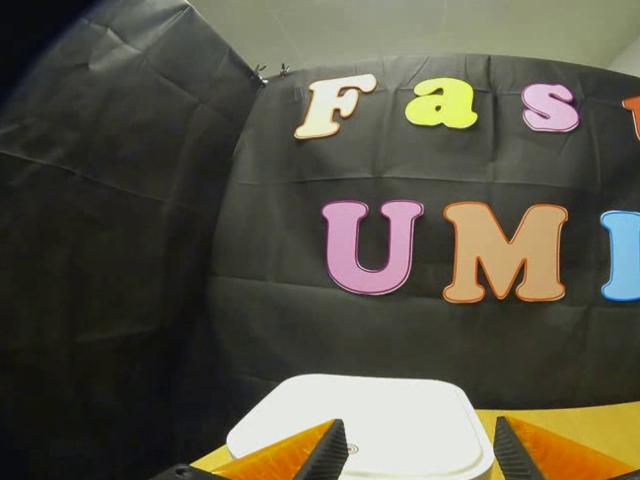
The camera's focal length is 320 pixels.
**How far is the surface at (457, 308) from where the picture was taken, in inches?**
28.5 inches

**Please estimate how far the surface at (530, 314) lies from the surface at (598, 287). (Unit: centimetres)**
21.3 centimetres

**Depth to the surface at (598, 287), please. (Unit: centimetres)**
55.5 centimetres

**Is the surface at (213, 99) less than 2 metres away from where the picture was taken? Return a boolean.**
true

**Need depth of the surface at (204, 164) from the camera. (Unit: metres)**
0.961 metres

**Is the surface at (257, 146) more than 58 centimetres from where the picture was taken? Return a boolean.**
true

